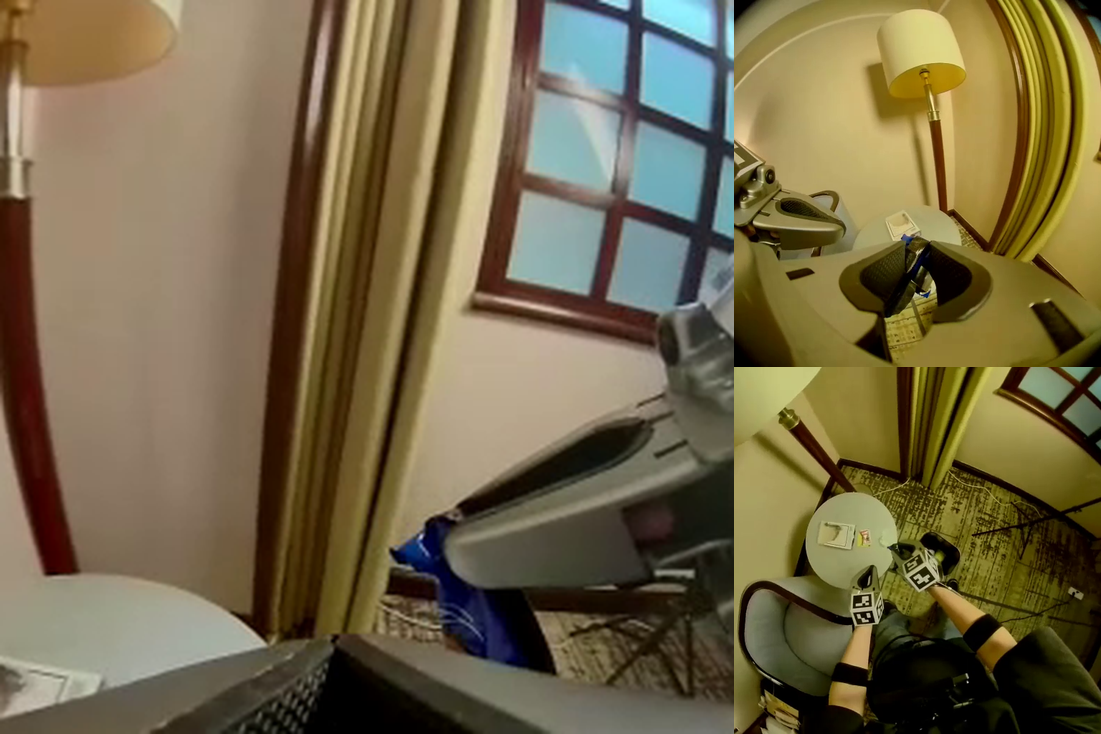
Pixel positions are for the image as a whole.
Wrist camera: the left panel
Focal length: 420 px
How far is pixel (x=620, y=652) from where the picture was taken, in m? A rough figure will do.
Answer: 1.07 m
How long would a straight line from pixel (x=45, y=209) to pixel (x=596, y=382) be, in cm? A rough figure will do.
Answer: 136 cm
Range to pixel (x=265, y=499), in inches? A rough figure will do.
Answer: 33 in
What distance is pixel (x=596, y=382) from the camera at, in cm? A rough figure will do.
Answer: 107 cm
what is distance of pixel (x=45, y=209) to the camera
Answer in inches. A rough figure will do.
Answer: 28 in
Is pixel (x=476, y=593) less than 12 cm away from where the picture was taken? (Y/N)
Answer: N
